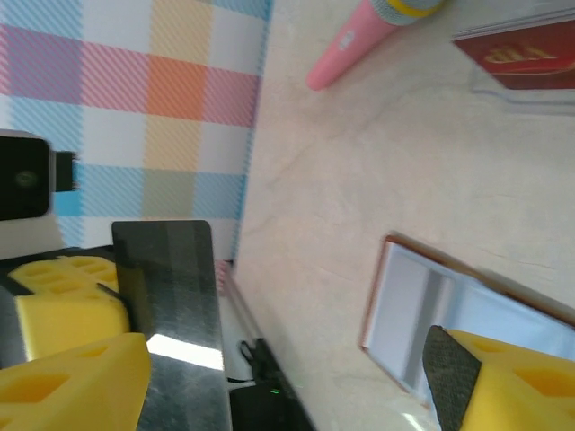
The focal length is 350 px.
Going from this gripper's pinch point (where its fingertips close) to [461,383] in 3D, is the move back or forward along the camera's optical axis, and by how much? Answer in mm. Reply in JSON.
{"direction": "back", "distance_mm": 18}

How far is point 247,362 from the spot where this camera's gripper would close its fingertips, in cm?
50.0

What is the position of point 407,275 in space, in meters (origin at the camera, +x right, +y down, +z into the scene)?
(0.089, 0.042, 0.252)

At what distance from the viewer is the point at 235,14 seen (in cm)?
55.2

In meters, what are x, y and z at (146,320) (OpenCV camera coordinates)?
(-0.047, 0.035, 0.120)

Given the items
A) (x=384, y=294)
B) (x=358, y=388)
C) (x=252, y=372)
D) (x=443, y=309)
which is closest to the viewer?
(x=443, y=309)

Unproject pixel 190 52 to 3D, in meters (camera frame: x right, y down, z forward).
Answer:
(-0.145, -0.255, 0.545)

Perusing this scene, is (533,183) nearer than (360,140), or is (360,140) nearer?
(533,183)

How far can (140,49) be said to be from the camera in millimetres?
516

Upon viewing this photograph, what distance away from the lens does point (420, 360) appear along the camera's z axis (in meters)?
0.238

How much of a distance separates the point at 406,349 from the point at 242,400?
0.800ft

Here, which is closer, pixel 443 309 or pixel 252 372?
pixel 443 309

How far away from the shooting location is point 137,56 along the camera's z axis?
51.7 cm

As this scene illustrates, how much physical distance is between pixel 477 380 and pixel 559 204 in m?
0.150

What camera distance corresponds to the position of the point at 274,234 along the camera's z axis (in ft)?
1.606

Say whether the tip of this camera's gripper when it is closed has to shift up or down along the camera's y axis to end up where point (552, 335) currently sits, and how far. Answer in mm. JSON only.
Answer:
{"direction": "down", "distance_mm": 22}

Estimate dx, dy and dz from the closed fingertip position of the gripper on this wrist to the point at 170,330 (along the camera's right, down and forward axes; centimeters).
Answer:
(-3.9, 0.3, 2.5)

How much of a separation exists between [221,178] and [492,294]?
511mm

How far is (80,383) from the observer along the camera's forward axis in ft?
0.212

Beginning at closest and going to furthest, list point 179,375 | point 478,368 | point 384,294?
point 478,368 < point 179,375 < point 384,294

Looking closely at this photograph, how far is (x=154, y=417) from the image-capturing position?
0.114 metres

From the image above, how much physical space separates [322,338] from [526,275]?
0.747 ft

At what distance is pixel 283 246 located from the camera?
0.461m

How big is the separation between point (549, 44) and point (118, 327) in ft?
0.661

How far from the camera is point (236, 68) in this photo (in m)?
0.581

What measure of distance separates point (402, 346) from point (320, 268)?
0.454 feet

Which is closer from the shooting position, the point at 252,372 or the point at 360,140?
the point at 360,140
